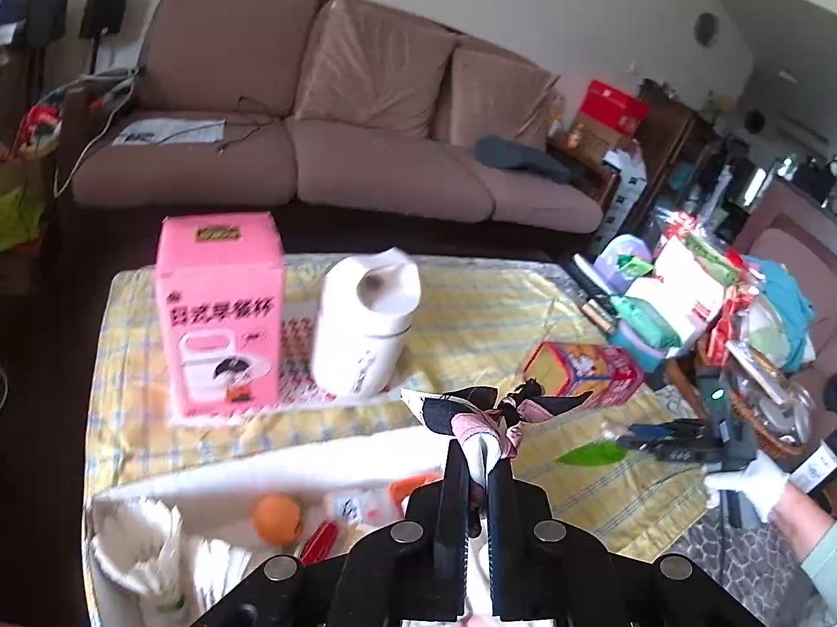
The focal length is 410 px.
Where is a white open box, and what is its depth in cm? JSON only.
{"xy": [150, 492], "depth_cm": 19.0}
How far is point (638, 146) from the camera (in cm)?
211.6
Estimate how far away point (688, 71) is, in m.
2.25
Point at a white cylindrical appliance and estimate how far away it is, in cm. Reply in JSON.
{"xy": [367, 328], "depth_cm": 33.4}
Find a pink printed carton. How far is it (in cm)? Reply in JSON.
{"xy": [219, 315], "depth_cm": 25.6}
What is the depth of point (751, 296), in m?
0.78
